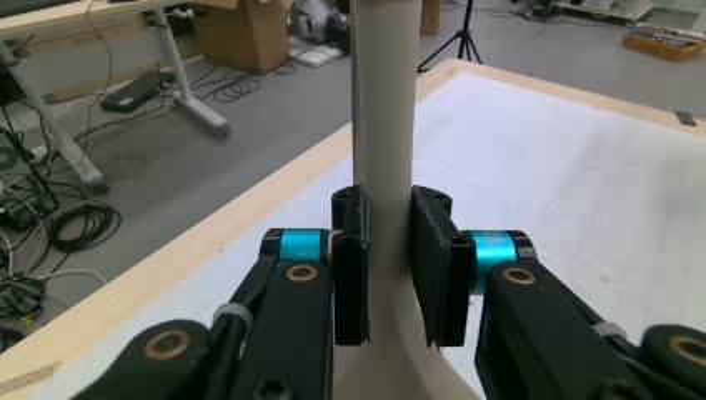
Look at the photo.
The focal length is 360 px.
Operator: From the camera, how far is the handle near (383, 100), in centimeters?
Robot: About 9.2 centimeters.
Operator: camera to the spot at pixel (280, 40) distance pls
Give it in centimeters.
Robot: About 228.0 centimeters.
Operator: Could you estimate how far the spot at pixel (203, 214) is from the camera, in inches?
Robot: About 53.3 inches.
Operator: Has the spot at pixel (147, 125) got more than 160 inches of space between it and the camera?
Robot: No.
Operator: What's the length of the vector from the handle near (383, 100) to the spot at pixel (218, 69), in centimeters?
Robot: About 253.7 centimeters.
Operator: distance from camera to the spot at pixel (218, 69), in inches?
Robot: About 91.6 inches.
